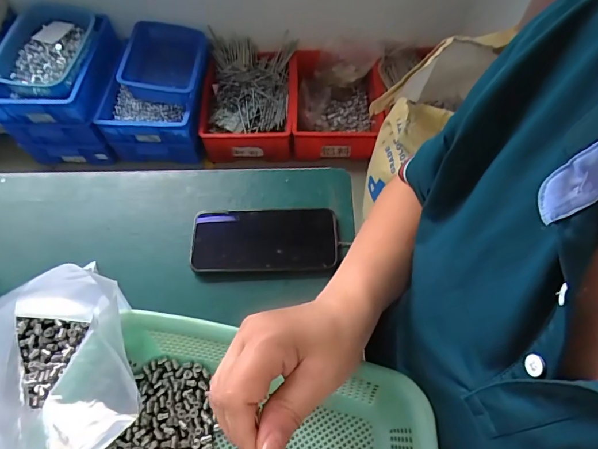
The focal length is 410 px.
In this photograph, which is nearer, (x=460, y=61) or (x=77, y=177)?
(x=77, y=177)

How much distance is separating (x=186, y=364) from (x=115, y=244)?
178 millimetres

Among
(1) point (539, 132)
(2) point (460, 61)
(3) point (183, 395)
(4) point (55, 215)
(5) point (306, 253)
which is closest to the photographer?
(1) point (539, 132)

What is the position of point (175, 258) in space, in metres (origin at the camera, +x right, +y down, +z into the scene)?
(-0.143, 0.039, 0.468)

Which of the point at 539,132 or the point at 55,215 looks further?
the point at 55,215

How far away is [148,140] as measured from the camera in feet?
4.732

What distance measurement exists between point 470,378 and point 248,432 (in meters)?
0.136

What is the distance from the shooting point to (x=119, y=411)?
312 mm

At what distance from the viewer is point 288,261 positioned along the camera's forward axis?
442 mm

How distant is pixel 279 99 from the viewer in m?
1.415

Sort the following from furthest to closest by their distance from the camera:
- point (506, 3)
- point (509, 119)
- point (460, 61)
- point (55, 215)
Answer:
point (506, 3), point (460, 61), point (55, 215), point (509, 119)

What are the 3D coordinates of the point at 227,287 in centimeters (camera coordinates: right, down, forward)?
(-7.8, 6.9, 44.2)

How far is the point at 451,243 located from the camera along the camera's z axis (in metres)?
0.289

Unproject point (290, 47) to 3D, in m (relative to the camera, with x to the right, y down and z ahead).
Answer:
(-0.031, -0.618, 1.419)

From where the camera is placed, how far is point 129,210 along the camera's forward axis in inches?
19.67

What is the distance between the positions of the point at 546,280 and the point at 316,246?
268mm

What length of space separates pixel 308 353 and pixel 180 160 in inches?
53.50

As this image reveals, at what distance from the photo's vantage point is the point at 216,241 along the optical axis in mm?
452

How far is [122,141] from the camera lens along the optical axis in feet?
4.775

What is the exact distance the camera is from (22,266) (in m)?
0.465

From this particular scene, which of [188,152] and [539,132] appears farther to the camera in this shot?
[188,152]

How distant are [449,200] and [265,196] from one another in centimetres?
24.4

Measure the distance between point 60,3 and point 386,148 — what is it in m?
1.337
